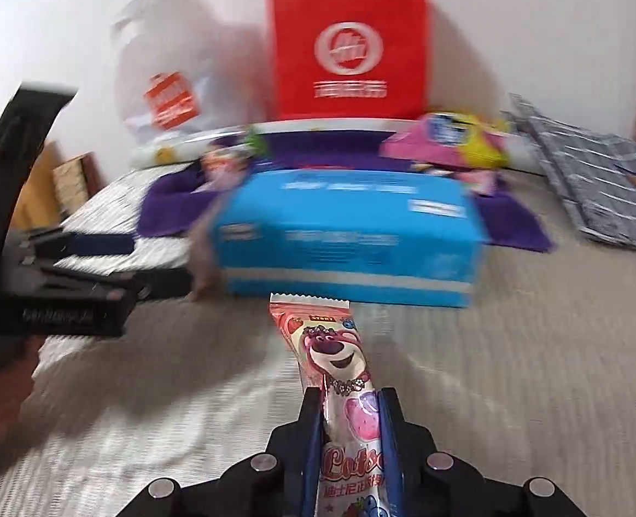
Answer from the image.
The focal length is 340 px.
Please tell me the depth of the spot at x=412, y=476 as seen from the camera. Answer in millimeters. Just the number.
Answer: 64
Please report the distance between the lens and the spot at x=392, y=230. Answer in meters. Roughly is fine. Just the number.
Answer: 0.18
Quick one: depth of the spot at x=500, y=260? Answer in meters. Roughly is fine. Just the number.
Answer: 0.24
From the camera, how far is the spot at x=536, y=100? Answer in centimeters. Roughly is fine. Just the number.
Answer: 47
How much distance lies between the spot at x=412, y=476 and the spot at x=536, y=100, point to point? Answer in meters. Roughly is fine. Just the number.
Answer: 0.65
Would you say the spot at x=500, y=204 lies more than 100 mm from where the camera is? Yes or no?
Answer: Yes.
